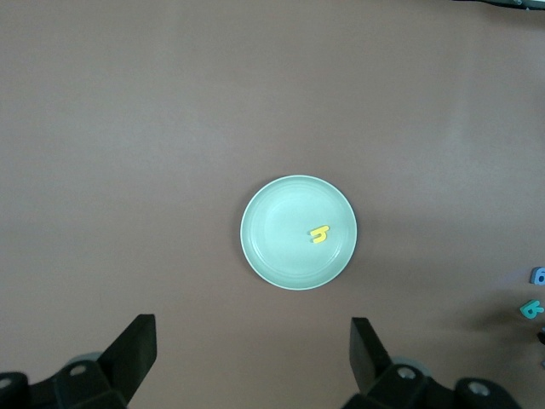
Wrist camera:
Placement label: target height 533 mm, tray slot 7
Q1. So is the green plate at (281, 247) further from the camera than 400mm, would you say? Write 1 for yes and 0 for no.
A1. 1

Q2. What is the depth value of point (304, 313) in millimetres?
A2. 606mm

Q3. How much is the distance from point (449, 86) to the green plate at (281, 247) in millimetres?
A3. 408mm

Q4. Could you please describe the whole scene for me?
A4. A round, pale turquoise plate sits on a plain greyish-brown surface, with a small yellow piece lying on it. Two black gripper parts reach in from the bottom of the view. A few small items, including blue ones shaped like letters, are near the right edge, and part of a dark object shows at the top right corner.

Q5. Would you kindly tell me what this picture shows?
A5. It shows a pale turquoise plate holding a small yellow piece on a plain greyish-brown surface, with black gripper parts at the bottom and a few small items at the right edge.

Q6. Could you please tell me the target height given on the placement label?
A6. The target height on the label is 533 mm.

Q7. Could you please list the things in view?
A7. There is a pale turquoise plate, a small yellow piece, blue letter-like pieces, black gripper parts and a partly visible dark object.

